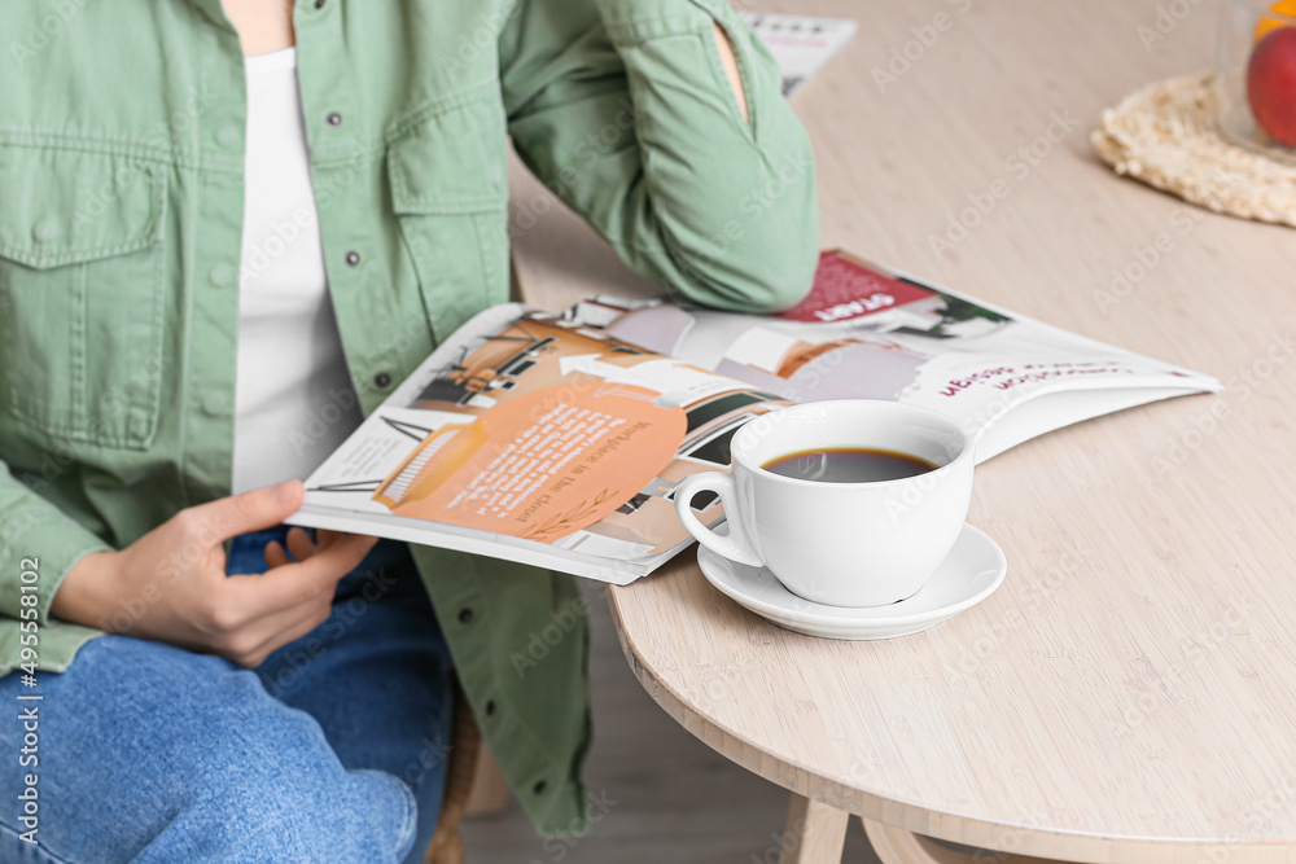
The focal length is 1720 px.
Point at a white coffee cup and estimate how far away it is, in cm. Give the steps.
Pixel: (833, 513)
Edges: (675, 511), (971, 492)
Size in the image = √((971 - 675)² + (511 - 492)²) = 297 px
Real size ≈ 12.8 cm
Depth = focal length · real size / size in the image = 1720 · 12.8 / 297 = 74.1 cm
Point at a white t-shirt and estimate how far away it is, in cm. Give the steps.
Pixel: (284, 297)
Edges: (276, 52), (292, 476)
Size in the image = √((292 - 276)² + (476 - 52)²) = 424 px
Real size ≈ 26.4 cm
Depth = focal length · real size / size in the image = 1720 · 26.4 / 424 = 107.1 cm
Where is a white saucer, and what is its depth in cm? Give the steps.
Pixel: (868, 621)
Edges: (721, 592), (1001, 582)
Size in the image = √((1001 - 721)² + (592 - 582)²) = 280 px
Real size ≈ 12.4 cm
Depth = focal length · real size / size in the image = 1720 · 12.4 / 280 = 76.2 cm
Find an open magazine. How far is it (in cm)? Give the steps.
Pixel: (678, 407)
Edges: (309, 478), (1216, 381)
Size in the image = √((1216 - 309)² + (478 - 381)²) = 912 px
Real size ≈ 47.5 cm
Depth = focal length · real size / size in the image = 1720 · 47.5 / 912 = 89.6 cm
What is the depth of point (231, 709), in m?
0.914
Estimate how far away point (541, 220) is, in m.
1.229
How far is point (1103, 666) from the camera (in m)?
0.744
